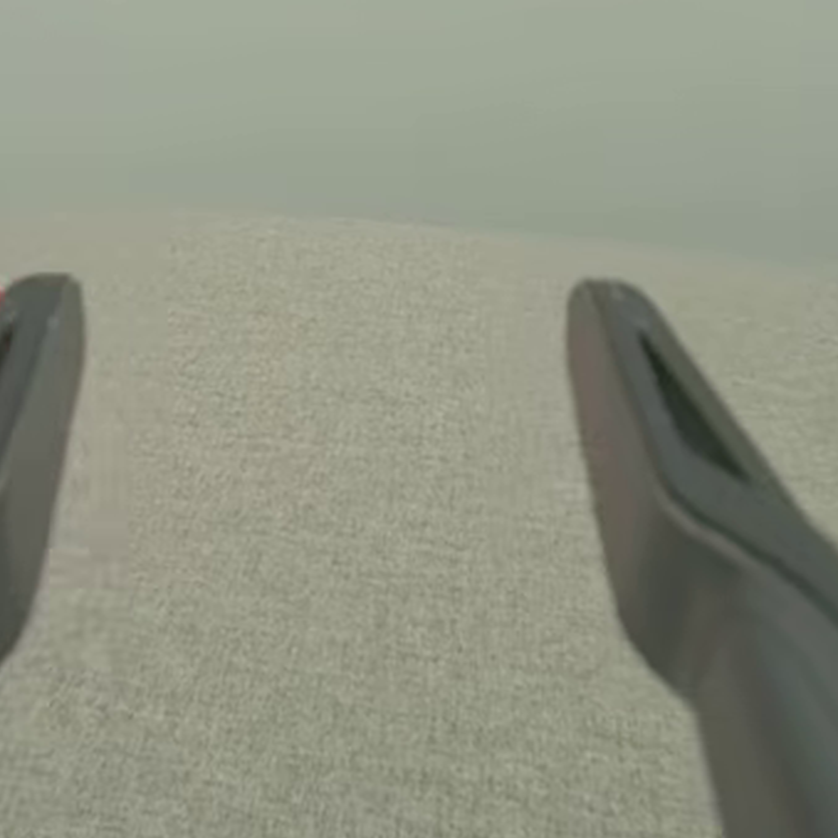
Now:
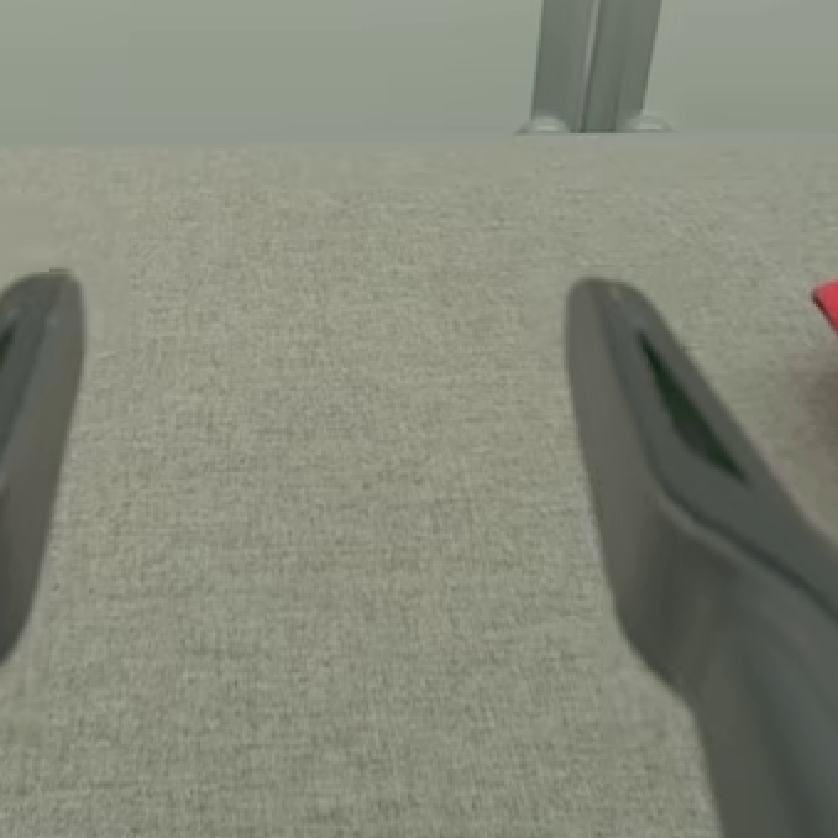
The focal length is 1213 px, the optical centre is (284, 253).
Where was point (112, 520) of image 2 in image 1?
[500, 589]
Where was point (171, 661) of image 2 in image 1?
[562, 730]
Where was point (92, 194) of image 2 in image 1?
[463, 278]
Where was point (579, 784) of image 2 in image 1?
out of view
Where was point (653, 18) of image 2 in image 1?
out of view
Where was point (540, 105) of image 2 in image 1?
out of view
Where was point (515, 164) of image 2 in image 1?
out of view
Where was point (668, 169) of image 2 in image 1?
out of view
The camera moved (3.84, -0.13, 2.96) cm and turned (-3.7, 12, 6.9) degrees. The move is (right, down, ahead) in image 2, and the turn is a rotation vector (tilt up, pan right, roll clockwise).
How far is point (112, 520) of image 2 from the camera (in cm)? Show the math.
In image 1: (500, 589)
Lens distortion: small
With the camera's turn undone = (500, 589) rotated by (3.7, -12, -6.9) degrees = (276, 488)
Parallax in x = 276 - 112 = 164 px
Pixels from centre = 276 - 284 = -8 px
Depth = (focal length × move right - pixels from centre × move ahead) / parallax = (1213 × 3.84 - (-8) × 2.96) / 164 = (4657.92 - (-23.68)) / 164 = 4681.6 / 164 = 28.5 cm
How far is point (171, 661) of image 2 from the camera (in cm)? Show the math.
In image 1: (562, 730)
Lens distortion: small
With the camera's turn undone = (562, 730) rotated by (3.7, -12, -6.9) degrees = (348, 609)
Parallax in x = 348 - 171 = 177 px
Pixels from centre = 348 - 284 = 64 px
Depth = (focal length × move right - pixels from centre × move ahead) / parallax = (1213 × 3.84 - 64 × 2.96) / 177 = (4657.92 - 189.44) / 177 = 4468.48 / 177 = 25.2 cm
